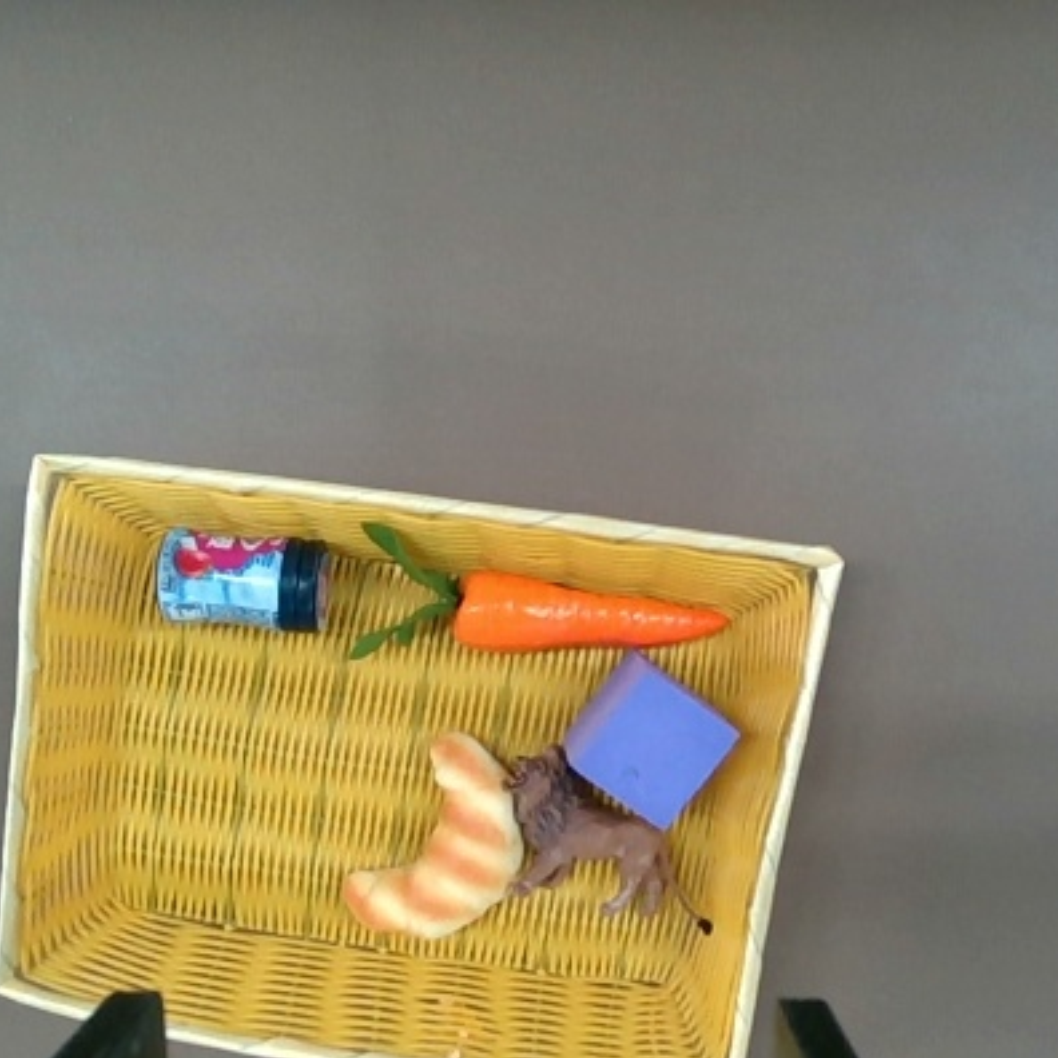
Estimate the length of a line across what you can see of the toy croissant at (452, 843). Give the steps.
True size ≈ 10.6 cm
Endpoints: (397, 931), (501, 767)
Apparent size = sqrt((501 - 397)^2 + (931 - 767)^2) = 194 px
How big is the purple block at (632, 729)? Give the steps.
True size ≈ 6.6 cm
Endpoints: (594, 700), (702, 784)
Apparent size = sqrt((702 - 594)^2 + (784 - 700)^2) = 137 px
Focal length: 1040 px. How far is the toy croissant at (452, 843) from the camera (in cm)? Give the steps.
Depth = focal length * true size / apparent size = 1040 * 10.6 / 194 = 56.8 cm
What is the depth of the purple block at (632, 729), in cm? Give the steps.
Depth = focal length * true size / apparent size = 1040 * 6.6 / 137 = 50.1 cm
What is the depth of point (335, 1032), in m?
0.534
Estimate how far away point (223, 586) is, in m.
0.506
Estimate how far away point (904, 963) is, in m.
0.583
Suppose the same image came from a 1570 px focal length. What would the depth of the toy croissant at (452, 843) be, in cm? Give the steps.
Depth = focal length * true size / apparent size = 1570 * 10.6 / 194 = 85.8 cm
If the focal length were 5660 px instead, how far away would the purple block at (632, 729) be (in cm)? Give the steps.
Depth = focal length * true size / apparent size = 5660 * 6.6 / 137 = 272.7 cm
